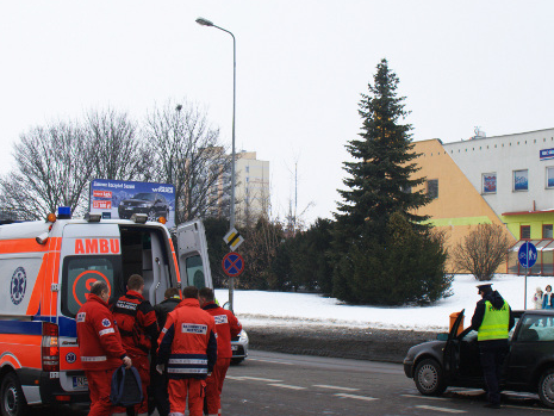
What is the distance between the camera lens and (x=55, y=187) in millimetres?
48813

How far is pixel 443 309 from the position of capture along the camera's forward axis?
34.1m

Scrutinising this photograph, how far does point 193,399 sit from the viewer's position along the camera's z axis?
8025 millimetres

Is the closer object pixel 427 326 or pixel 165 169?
pixel 427 326

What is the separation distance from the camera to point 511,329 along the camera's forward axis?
1163 centimetres

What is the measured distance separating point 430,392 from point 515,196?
4454 cm

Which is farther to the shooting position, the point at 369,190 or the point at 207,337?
the point at 369,190

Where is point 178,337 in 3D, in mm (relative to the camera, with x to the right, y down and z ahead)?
(-1031, 1354, 7951)

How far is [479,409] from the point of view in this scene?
10.8 m

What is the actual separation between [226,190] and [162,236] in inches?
1490

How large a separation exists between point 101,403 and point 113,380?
0.29m

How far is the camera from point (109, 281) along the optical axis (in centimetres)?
917

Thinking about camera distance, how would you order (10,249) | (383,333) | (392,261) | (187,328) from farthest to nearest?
(392,261)
(383,333)
(10,249)
(187,328)

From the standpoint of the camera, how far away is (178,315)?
7990mm

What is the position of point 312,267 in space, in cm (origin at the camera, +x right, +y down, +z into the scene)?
(199, 331, 4231)

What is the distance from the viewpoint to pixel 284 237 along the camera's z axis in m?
48.2

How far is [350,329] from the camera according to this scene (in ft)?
83.0

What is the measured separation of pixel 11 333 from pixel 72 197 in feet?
134

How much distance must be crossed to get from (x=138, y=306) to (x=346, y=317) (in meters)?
24.0

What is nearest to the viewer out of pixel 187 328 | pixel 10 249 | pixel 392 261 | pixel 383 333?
pixel 187 328

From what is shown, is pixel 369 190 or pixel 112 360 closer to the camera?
pixel 112 360

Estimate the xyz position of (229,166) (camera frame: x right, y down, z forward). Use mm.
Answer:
(-3124, -2734, 49996)

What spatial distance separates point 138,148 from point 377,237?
60.2 feet
